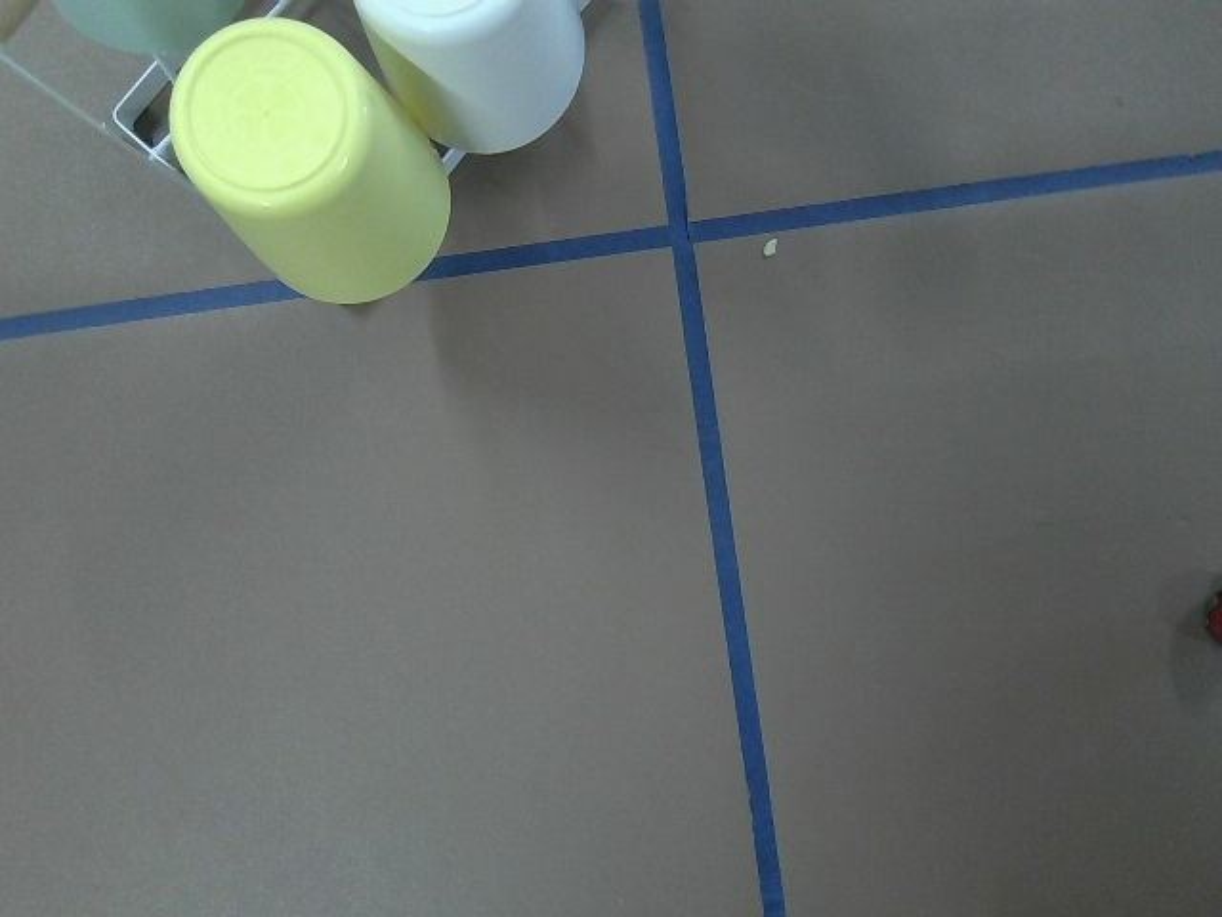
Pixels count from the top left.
From end to end, how long is the yellow cup seen at (294, 144)? No need to be exact. Use a full sentence.
In real life, the yellow cup seen at (294, 144) is about 4 inches long.

Can you estimate how wide the yellow cup seen at (294, 144) actually is? No need to be exact. Use a full sentence.
The real width of the yellow cup seen at (294, 144) is roughly 2 inches.

